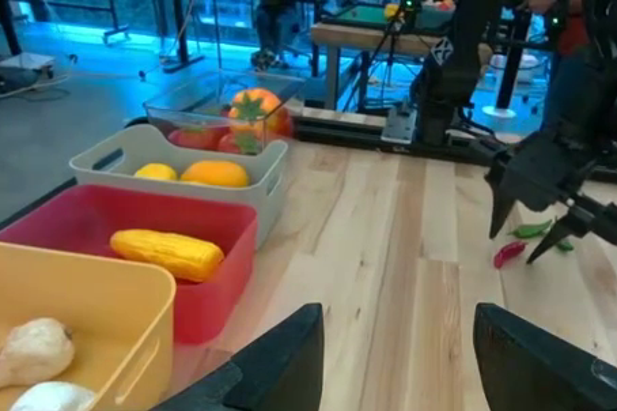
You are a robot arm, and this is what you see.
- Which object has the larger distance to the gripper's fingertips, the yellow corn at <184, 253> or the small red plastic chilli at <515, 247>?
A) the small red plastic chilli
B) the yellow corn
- A
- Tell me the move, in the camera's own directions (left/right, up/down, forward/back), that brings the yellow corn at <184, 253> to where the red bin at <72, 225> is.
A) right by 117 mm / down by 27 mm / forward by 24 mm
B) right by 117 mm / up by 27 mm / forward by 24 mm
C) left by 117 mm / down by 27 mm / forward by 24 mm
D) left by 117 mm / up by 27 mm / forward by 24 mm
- D
